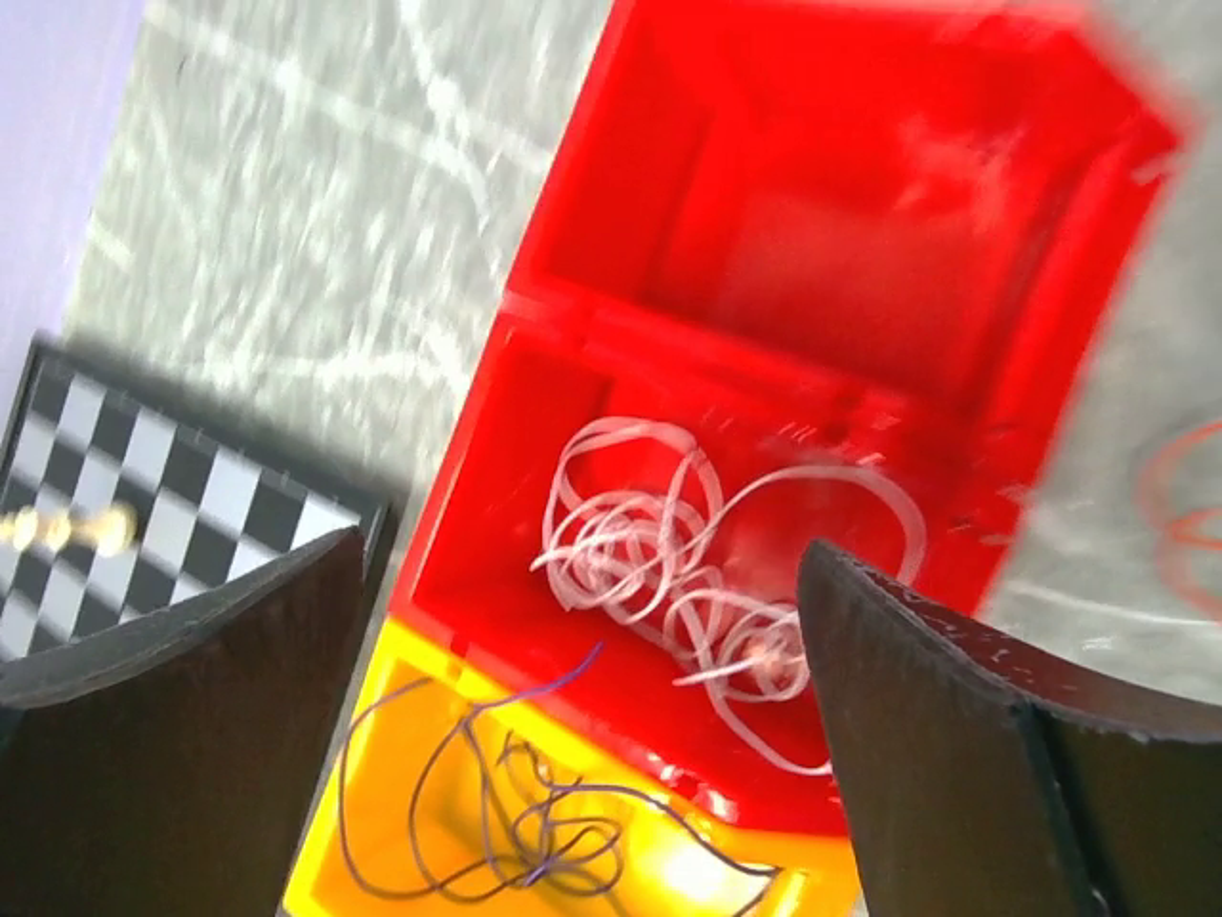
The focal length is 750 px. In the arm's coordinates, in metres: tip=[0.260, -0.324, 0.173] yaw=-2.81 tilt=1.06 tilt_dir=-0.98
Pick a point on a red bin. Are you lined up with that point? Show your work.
Red bin: at (669, 342)
Going straight down, the gripper lands at: (764, 557)
Gap right in the picture ≈ -0.010 m
Gap up in the picture ≈ 0.065 m
Picture right, in the arm's axes = (cos(yaw), sin(yaw)) = (cos(-2.81), sin(-2.81)) = (-0.946, -0.326)
Picture up, in the arm's axes = (-sin(yaw), cos(yaw)) = (0.326, -0.946)
Move = gap right × picture right + gap up × picture up = -0.010 × (-0.946, -0.326) + 0.065 × (0.326, -0.946) = (0.031, -0.058) m
New position = tip + move = (0.260, -0.324) + (0.031, -0.058) = (0.291, -0.382) m
Distance to move = √(0.031² + (-0.058)²) = 0.066 m
Lined up (within 0.02 m)? 0.066 ≥ 0.02, so no
